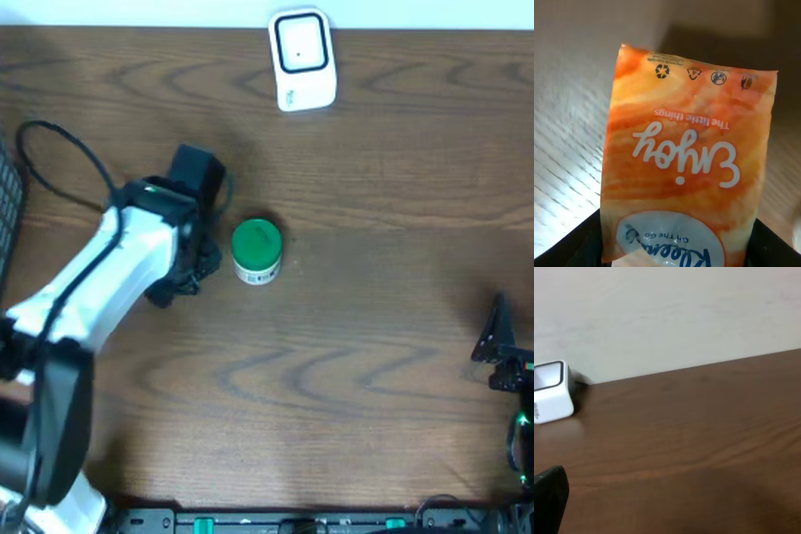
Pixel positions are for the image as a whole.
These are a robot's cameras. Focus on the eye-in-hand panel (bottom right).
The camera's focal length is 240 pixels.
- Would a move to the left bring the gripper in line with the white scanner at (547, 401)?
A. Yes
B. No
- A
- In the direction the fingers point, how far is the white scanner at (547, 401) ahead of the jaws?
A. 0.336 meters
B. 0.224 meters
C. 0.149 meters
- A
